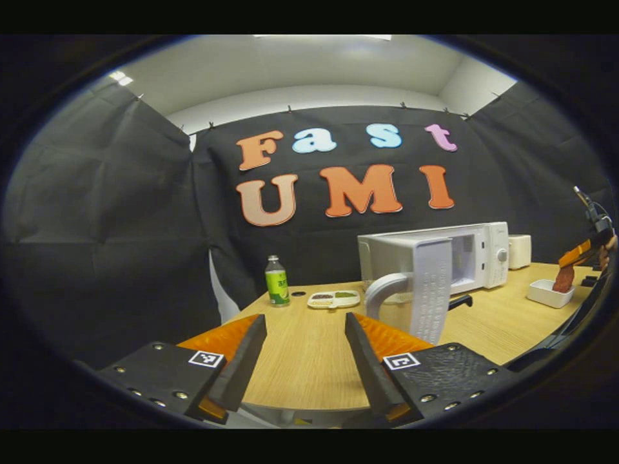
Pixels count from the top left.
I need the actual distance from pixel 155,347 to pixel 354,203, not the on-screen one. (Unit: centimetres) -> 97.1cm
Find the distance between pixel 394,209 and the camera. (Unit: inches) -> Close to 37.2in.
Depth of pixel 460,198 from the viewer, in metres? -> The camera is 0.914m from pixel 460,198.
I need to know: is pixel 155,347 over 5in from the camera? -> no
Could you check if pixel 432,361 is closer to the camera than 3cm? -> no
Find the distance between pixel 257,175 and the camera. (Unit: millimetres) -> I'd estimate 1039mm.
